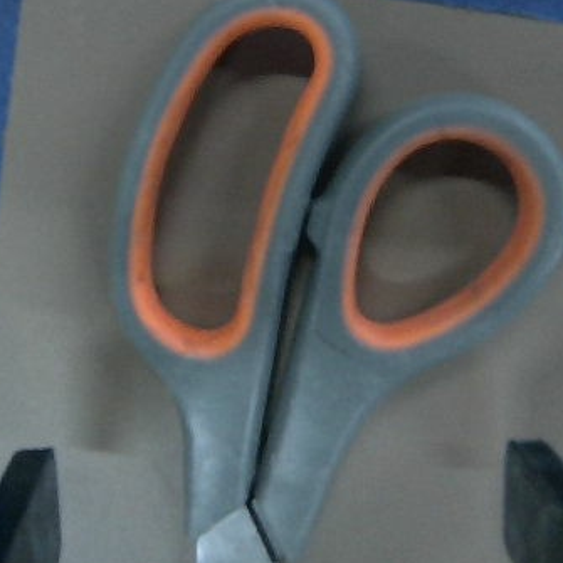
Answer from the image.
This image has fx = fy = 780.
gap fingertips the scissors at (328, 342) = 3.6 centimetres
